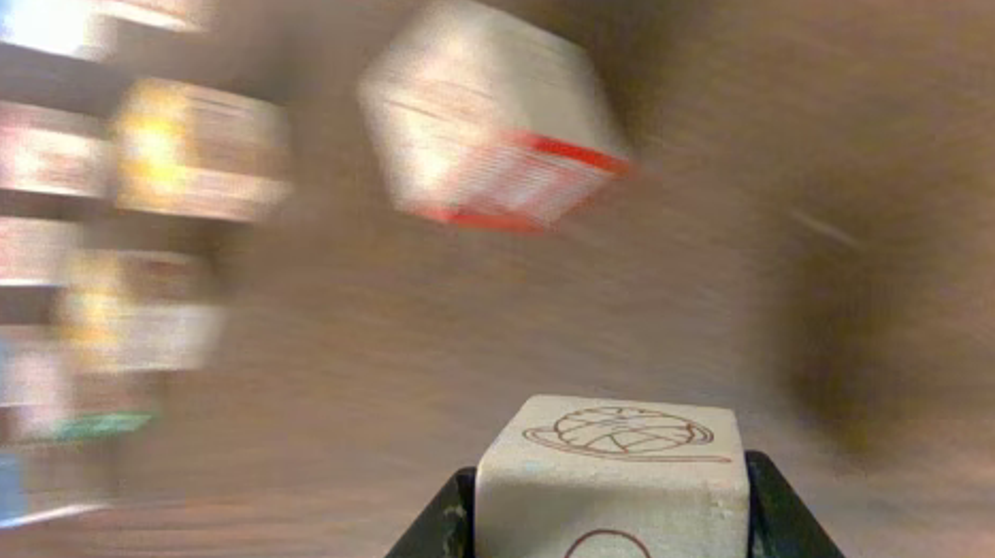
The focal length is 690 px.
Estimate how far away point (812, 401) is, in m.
0.116
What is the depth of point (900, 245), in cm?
11.0
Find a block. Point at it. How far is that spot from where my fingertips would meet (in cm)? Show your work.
Where the fingertips would meet: at (589, 503), depth ≈ 9.5 cm
Block: at (610, 478), depth ≈ 7.8 cm
Forward = object depth − fingertip depth = 7.8 − 9.5 = -1.7 cm
Right of the fingertips ≈ 0.3 cm
Down from the fingertips ≈ -0.9 cm
Straight-line distance = √(forward² + right² + down²) = √((-1.7)² + 0.3² + (-0.9)²) = 1.9 cm
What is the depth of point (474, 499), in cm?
8.2
